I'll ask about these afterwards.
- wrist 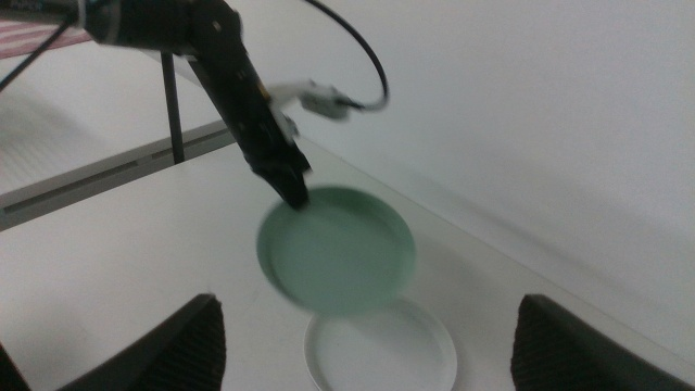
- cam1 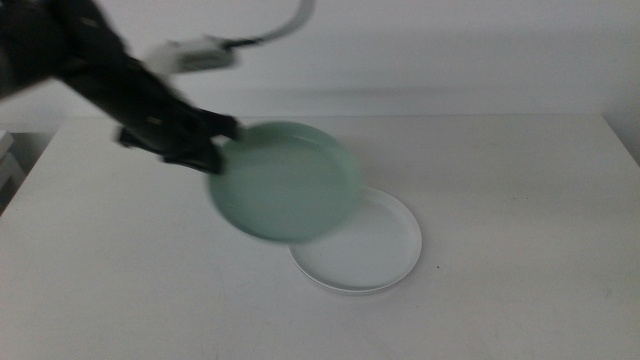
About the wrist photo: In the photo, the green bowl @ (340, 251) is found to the left of the gripper.
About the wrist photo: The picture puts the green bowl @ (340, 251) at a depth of fifty-seven centimetres.
